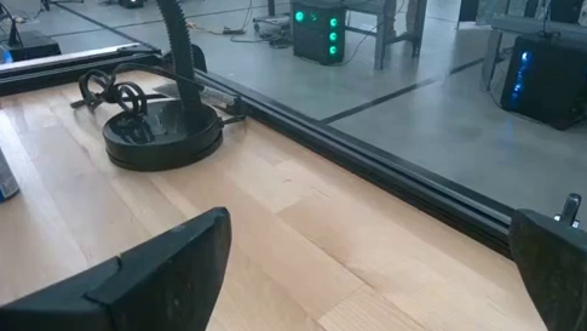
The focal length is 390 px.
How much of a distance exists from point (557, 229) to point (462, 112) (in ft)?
8.645

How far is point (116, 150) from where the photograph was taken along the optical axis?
0.441 m

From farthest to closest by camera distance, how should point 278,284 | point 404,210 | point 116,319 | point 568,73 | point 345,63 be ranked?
point 345,63, point 568,73, point 404,210, point 278,284, point 116,319

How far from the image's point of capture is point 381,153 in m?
0.422

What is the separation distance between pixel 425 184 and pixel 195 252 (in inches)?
12.35

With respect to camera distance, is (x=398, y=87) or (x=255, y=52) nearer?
(x=398, y=87)

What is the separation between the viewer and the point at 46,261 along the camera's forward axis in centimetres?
31.9

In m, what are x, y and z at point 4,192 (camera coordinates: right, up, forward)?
(-0.269, -0.025, 0.391)

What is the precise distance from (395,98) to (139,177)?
2.479m

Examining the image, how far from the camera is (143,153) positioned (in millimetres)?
428

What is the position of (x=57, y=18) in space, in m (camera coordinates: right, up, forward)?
(-2.658, 1.659, 4.711)

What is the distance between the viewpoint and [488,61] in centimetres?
263.3

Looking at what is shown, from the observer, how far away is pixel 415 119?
239.3 cm

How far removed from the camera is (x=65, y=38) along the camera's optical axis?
12.877 ft

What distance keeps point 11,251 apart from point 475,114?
2.550m

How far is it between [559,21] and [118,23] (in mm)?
4254

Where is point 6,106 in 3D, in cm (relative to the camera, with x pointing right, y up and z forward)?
(-41.6, 8.6, 61.1)

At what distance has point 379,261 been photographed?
0.988ft

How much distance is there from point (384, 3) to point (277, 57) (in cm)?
105.9

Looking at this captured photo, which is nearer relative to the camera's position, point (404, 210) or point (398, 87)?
point (404, 210)

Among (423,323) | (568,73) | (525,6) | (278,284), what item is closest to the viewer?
(423,323)

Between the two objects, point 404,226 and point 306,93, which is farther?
point 306,93

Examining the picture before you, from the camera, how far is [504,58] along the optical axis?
8.820 ft
